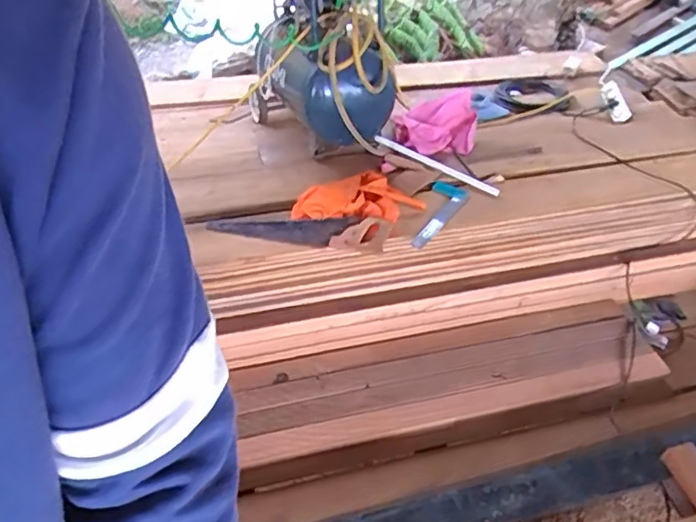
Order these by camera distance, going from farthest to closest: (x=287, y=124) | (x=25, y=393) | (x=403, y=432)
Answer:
(x=287, y=124) > (x=403, y=432) > (x=25, y=393)

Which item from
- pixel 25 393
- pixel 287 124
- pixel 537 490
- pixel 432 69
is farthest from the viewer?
pixel 432 69

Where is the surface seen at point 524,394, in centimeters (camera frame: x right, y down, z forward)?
(50.0, 37.9, 162.0)

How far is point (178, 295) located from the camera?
293 millimetres

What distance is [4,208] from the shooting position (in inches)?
7.49

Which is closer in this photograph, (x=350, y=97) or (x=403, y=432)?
(x=403, y=432)

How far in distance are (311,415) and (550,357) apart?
73.5 centimetres

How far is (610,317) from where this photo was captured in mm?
1764

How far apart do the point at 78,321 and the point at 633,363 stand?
5.584ft

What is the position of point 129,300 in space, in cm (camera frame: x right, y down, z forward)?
(-9.7, 1.8, 25.5)

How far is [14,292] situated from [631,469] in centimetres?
143.5

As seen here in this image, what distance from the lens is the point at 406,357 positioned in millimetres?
1637

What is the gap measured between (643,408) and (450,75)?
1580mm

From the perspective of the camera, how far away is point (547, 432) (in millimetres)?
1522

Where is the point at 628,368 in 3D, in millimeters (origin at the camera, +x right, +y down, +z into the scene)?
(797, 305, 1625)

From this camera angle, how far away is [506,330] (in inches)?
68.50

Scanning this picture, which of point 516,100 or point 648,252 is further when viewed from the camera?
point 516,100

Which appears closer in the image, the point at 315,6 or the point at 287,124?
the point at 315,6

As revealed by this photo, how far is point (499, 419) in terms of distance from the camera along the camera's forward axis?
155.4 cm

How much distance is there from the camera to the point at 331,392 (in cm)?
155.7

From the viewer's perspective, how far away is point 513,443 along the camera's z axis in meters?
1.489

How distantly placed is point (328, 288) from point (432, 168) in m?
0.533

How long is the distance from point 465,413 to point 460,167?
0.773 m
